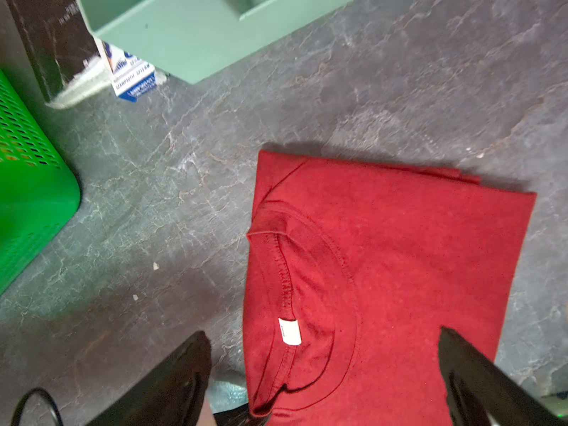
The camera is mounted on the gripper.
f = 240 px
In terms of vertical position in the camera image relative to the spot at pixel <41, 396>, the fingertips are further up.
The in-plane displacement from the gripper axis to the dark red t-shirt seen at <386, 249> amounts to 0.06 meters to the right and 0.04 meters down.
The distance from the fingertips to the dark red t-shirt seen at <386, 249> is 0.13 meters.
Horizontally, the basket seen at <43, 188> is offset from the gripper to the left.
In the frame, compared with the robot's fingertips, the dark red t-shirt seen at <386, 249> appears higher.
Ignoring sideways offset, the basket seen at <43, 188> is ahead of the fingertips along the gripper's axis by 0.15 meters.
